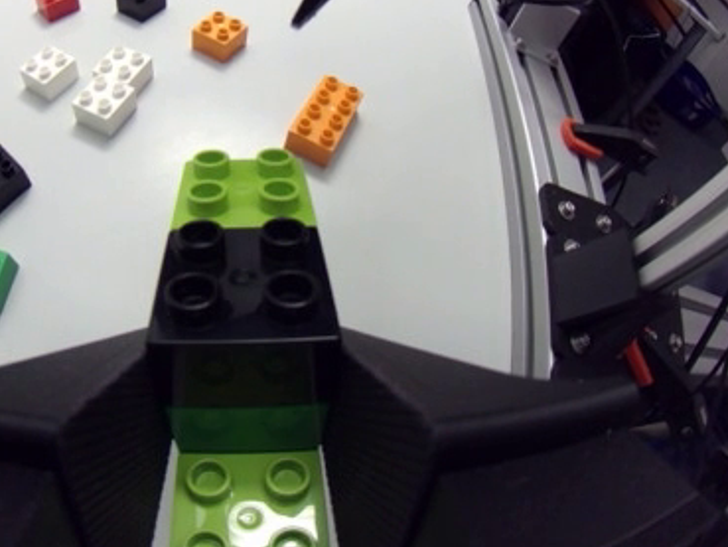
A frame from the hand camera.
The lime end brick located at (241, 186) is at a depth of 10.1 cm.
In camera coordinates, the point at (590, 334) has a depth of 24.3 cm.
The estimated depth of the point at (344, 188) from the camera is 28.6 cm.
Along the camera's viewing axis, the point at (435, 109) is 34.4 cm out.
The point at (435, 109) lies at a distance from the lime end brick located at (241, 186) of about 28.1 cm.
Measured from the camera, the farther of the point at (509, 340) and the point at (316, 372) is the point at (509, 340).
